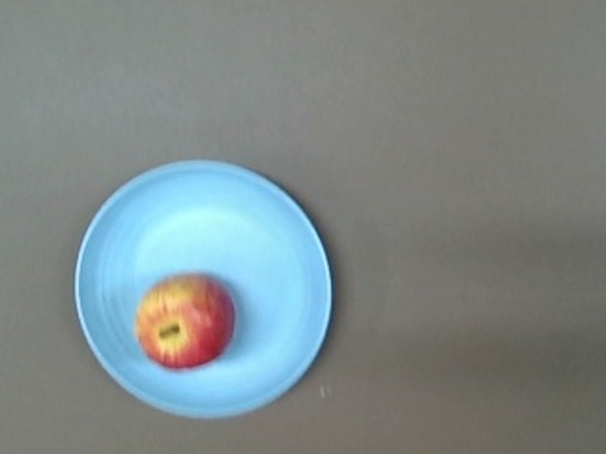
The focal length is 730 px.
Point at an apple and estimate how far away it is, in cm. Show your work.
Location: (187, 311)
Opposite edges: (135, 321), (232, 321)
Apparent size = 232 - 135 = 97 px
Actual size ≈ 7.0 cm
Distance = focal length · actual size / apparent size = 730 · 7.0 / 97 = 52.7 cm
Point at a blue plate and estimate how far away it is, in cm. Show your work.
Location: (216, 219)
Opposite edges: (202, 161), (202, 417)
Apparent size = 417 - 161 = 256 px
Actual size ≈ 20.2 cm
Distance = focal length · actual size / apparent size = 730 · 20.2 / 256 = 57.6 cm
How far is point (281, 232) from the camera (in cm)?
57.1
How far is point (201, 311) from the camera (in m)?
0.53
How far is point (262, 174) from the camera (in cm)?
57.2
